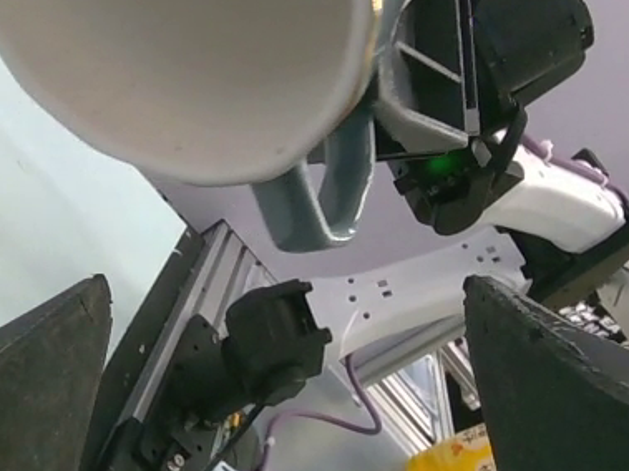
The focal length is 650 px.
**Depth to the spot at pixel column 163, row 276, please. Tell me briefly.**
The spot at pixel column 163, row 276 lies at roughly 27.4 in from the camera.

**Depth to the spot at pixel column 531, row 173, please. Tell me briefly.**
The spot at pixel column 531, row 173 lies at roughly 17.2 in from the camera.

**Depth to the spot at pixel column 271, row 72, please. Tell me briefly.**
The spot at pixel column 271, row 72 lies at roughly 5.4 in from the camera.

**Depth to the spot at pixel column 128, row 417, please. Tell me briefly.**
The spot at pixel column 128, row 417 lies at roughly 20.6 in from the camera.

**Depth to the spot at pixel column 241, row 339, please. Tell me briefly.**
The spot at pixel column 241, row 339 lies at roughly 21.2 in from the camera.

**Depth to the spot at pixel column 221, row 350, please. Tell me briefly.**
The spot at pixel column 221, row 350 lies at roughly 22.4 in from the camera.

